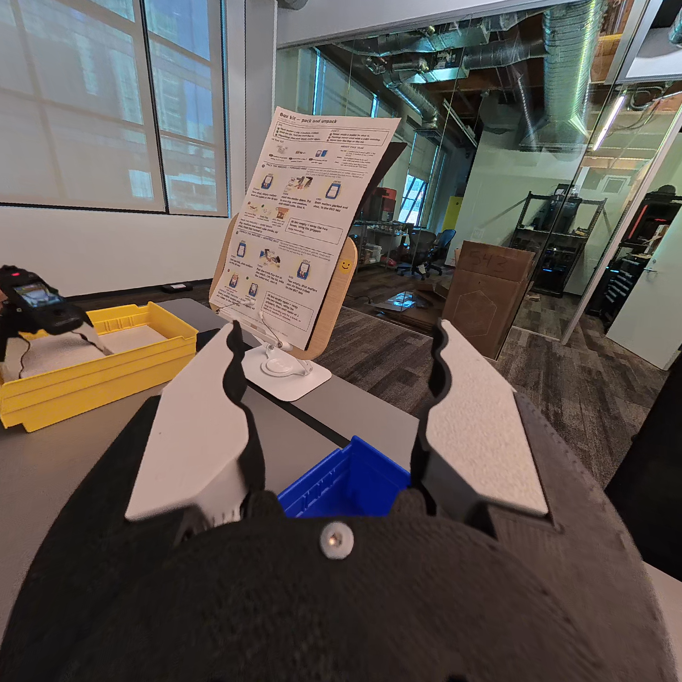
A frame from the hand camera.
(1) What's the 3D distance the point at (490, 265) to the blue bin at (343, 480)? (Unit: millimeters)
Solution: Around 2506 mm.
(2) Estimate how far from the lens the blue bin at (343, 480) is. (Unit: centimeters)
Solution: Around 40.1 cm.
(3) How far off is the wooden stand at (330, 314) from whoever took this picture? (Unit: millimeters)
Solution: Around 496 mm.
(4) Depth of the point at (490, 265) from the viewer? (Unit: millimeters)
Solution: Around 2409 mm.
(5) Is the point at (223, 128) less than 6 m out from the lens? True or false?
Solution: True.
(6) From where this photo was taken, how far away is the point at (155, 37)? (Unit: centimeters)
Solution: Around 240.7 cm.
